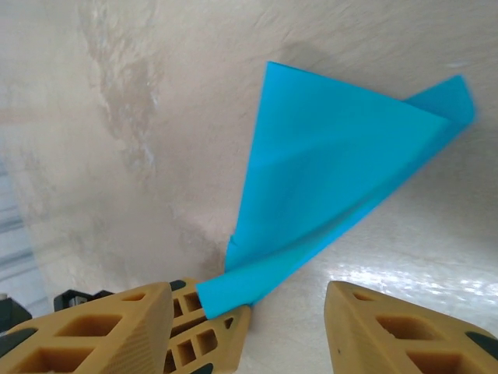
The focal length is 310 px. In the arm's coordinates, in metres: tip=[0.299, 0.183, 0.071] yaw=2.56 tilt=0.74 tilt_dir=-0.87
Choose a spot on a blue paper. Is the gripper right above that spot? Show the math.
Blue paper: pixel (336, 144)
Spot straight below the gripper: (336, 234)
Gap right in the picture ≈ -0.002 m
Gap up in the picture ≈ 0.039 m
Picture right, in the arm's axes = (cos(yaw), sin(yaw)) = (cos(2.56), sin(2.56)) = (-0.836, 0.549)
Picture up, in the arm's axes = (-sin(yaw), cos(yaw)) = (-0.549, -0.836)
Move = gap right * picture right + gap up * picture up = -0.002 * (-0.836, 0.549) + 0.039 * (-0.549, -0.836) = (-0.020, -0.034) m
New position = tip + move = (0.299, 0.183) + (-0.020, -0.034) = (0.279, 0.149) m
Distance to move = sqrt((-0.020)^2 + (-0.034)^2) = 0.039 m
Lined up (within 0.02 m)? 0.039 >= 0.02, so no
